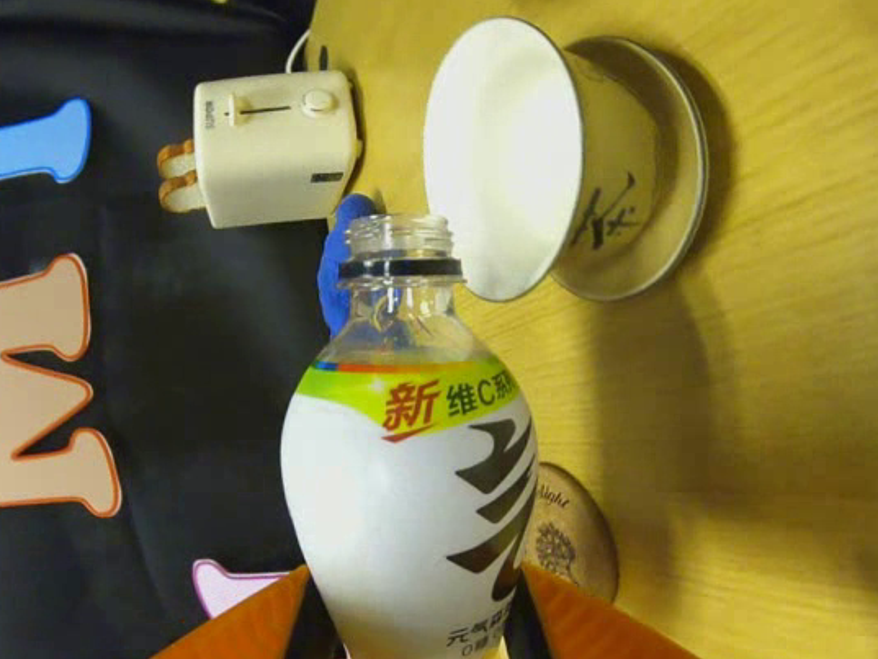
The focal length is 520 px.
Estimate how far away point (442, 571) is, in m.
0.097
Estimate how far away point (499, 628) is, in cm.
11.2
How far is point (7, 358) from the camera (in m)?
0.507
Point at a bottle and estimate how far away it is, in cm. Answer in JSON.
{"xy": [409, 432], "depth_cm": 9.4}
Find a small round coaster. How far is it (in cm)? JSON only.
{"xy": [641, 260], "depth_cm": 15.5}
